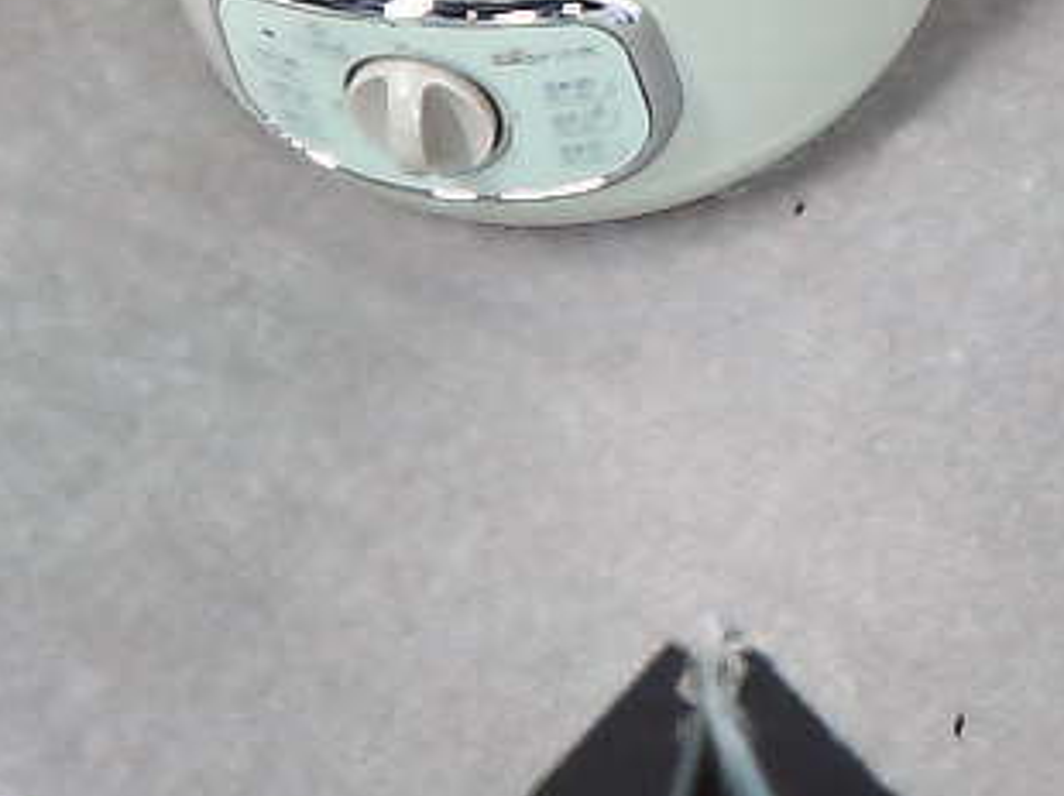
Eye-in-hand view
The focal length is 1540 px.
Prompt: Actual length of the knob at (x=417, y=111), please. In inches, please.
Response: 1.6 inches

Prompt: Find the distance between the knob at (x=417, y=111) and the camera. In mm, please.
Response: 382 millimetres

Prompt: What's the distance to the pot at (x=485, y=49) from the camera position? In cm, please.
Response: 37.4 centimetres

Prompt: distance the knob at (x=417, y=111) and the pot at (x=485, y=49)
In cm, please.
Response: 2.4 centimetres

